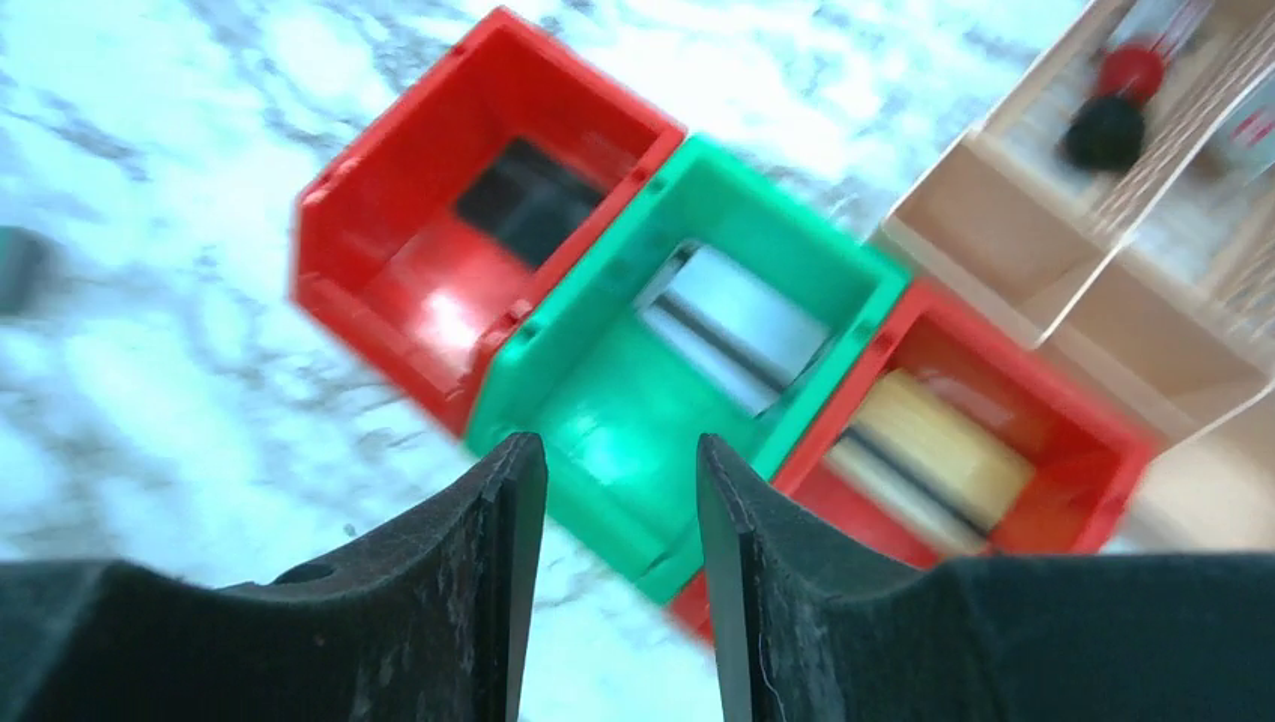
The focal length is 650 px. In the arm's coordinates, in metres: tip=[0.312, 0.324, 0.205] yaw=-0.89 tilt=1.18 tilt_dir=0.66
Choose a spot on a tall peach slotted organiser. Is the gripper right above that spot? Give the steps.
Tall peach slotted organiser: at (1113, 263)
Spot straight below the gripper: (616, 509)
Offset right in the picture ≈ 0.218 m
Offset up in the picture ≈ 0.100 m
Picture right, in the arm's axes = (cos(yaw), sin(yaw)) = (cos(-0.89), sin(-0.89)) = (0.629, -0.777)
Picture up, in the arm's axes = (-sin(yaw), cos(yaw)) = (0.777, 0.629)
Move = offset right × picture right + offset up × picture up = 0.218 × (0.629, -0.777) + 0.100 × (0.777, 0.629) = (0.215, -0.106) m
New position = tip + move = (0.312, 0.324) + (0.215, -0.106) = (0.527, 0.218) m
Distance to move = √(0.215² + (-0.106)²) = 0.240 m
Lined up (within 0.02 m)? 0.240 ≥ 0.02, so no
